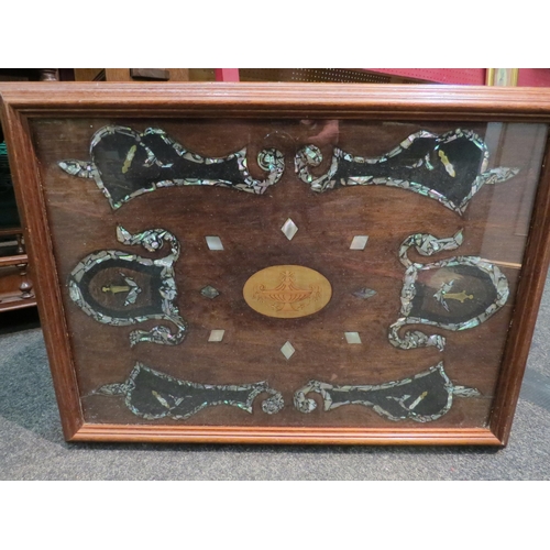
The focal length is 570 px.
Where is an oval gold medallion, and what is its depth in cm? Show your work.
Pixel: (287, 292)
Endpoints: (243, 292), (331, 290)
Size in pixels = sqrt((331 - 243)^2 + (292 - 290)^2) = 88 px
True size ≈ 12.1 cm
Depth = focal length * true size / size in pixels = 570 * 12.1 / 88 = 78.4 cm
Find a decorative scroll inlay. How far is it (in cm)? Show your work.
Pixel: (164, 165)
Endpoints: (61, 161), (283, 169)
Size in pixels = sqrt((283 - 61)^2 + (169 - 161)^2) = 222 px
True size ≈ 28.4 cm
Depth = focal length * true size / size in pixels = 570 * 28.4 / 222 = 72.9 cm
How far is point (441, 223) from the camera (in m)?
0.748
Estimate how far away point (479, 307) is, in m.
0.789
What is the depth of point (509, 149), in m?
0.713
